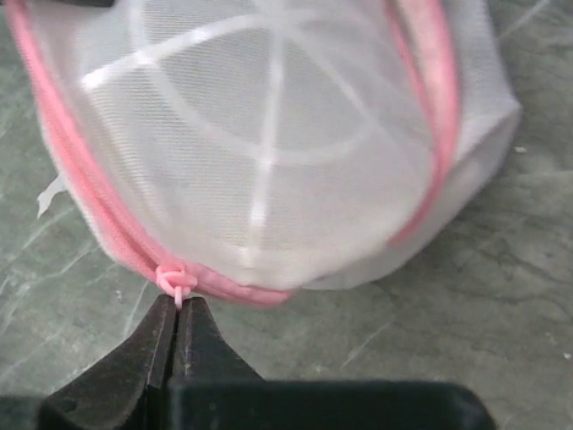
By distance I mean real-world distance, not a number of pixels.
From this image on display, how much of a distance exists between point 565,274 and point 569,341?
30mm

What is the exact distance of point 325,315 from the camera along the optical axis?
266 millimetres

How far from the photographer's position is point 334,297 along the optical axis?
0.27 meters

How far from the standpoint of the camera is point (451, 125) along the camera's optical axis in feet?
0.68

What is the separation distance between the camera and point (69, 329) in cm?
27.9

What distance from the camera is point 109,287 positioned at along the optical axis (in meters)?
0.28

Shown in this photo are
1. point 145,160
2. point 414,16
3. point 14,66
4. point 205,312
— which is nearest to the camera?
point 205,312

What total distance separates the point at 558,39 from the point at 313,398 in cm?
29.1

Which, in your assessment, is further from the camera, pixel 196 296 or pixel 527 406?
pixel 527 406

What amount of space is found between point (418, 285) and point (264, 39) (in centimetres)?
15.1

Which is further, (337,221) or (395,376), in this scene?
(395,376)

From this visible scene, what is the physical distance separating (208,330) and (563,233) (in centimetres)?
20.7

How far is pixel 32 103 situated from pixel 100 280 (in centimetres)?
12.0

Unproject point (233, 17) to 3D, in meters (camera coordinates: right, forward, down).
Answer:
(-0.016, 0.158, -0.058)

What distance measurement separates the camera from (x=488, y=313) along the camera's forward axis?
0.848 ft

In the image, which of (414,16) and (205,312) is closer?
(205,312)

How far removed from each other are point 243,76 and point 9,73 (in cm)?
23.0

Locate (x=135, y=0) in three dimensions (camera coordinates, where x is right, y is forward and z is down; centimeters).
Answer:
(-4.4, 15.2, -6.2)

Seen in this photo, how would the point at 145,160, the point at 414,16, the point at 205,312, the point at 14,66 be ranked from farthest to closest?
1. the point at 14,66
2. the point at 414,16
3. the point at 145,160
4. the point at 205,312

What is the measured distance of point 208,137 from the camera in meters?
0.15

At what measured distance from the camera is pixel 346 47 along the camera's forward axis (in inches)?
6.98

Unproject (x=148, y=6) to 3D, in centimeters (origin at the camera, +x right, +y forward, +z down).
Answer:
(-4.0, 15.1, -6.0)

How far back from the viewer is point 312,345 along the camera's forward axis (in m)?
0.26
